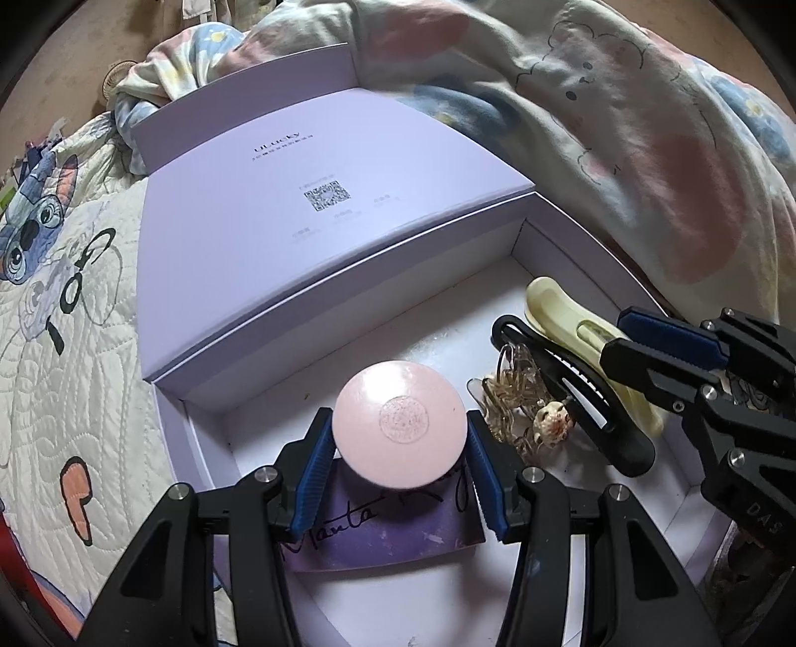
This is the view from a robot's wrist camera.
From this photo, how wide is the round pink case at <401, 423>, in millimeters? Approx. 47 mm.
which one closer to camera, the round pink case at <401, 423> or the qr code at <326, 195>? The round pink case.
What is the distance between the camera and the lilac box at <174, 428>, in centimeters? Approx. 9.6 cm.
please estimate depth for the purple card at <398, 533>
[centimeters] Approx. 10.6 cm.
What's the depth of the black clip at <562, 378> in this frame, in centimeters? Approx. 12.4 cm.
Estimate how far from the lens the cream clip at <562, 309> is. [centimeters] Approx. 12.2 cm.
